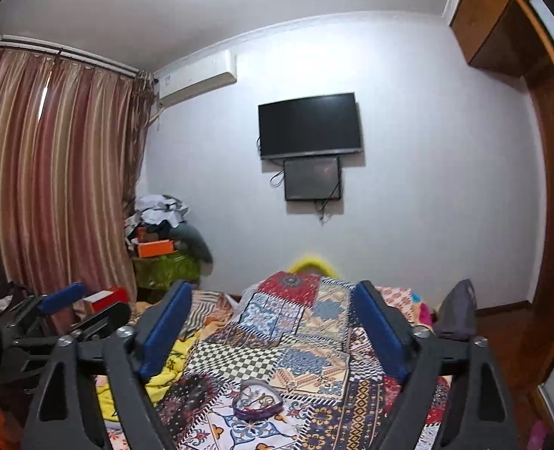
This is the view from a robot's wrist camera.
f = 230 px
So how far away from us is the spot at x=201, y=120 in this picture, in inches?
74.2
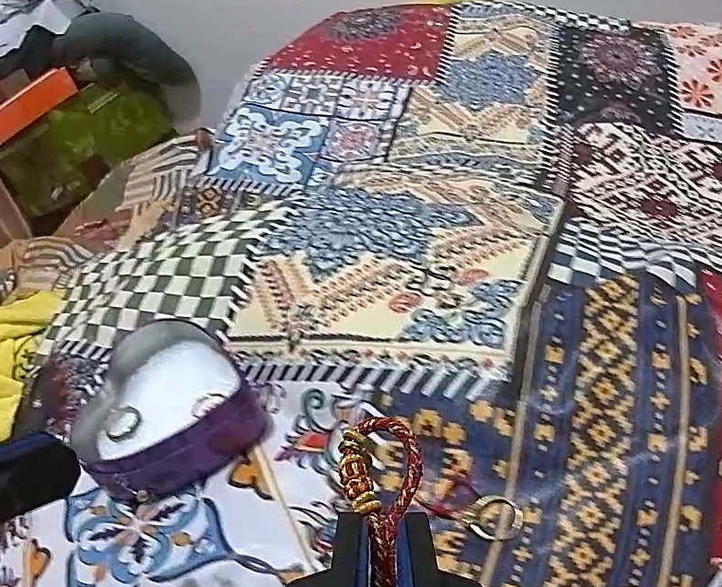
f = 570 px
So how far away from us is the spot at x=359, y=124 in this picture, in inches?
25.9
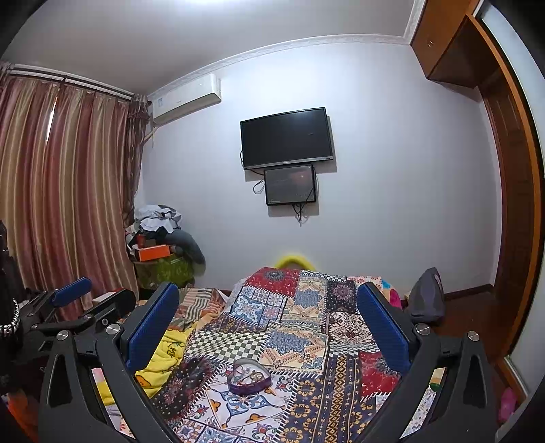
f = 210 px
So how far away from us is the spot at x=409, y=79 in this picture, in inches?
47.3
